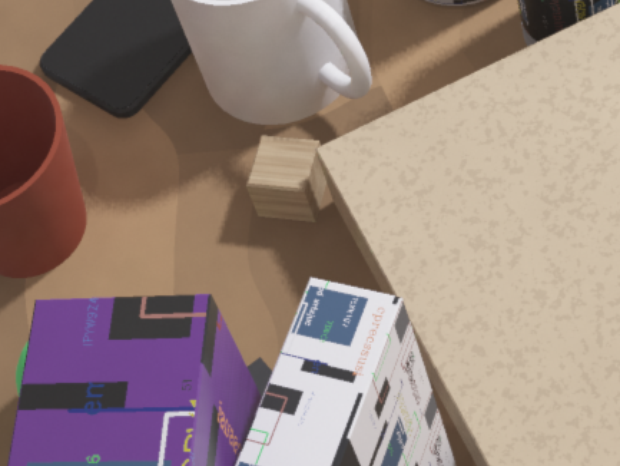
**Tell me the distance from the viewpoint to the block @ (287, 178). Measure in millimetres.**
914

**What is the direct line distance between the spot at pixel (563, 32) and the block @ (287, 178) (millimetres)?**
148

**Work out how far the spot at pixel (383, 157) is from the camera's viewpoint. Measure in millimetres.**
888

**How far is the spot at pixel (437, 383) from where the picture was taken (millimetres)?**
847

